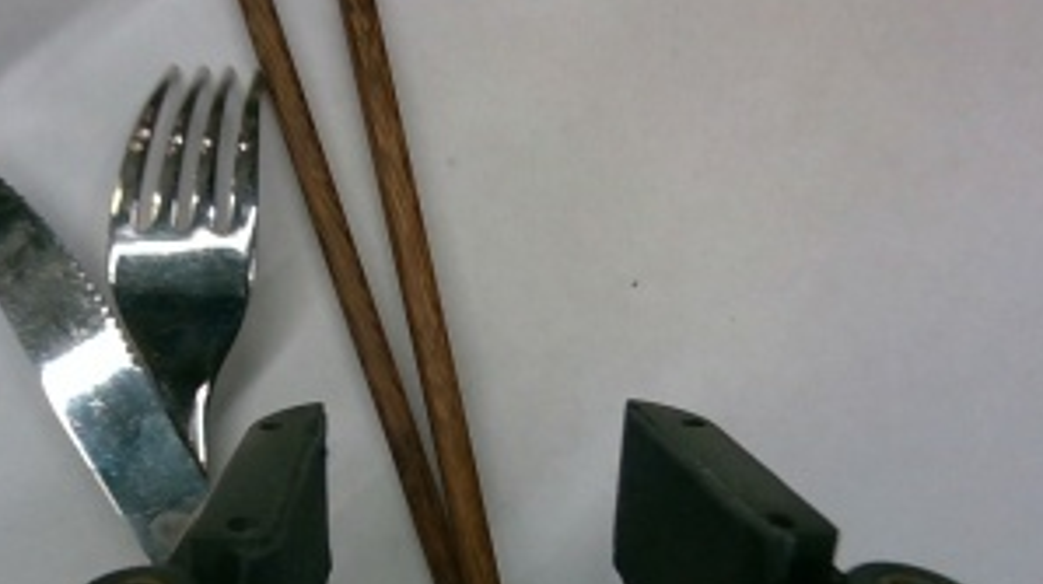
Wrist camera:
- the fork at (183,208) - width: 0.024 meters
- the fork at (183,208) z-depth: 0.129 meters
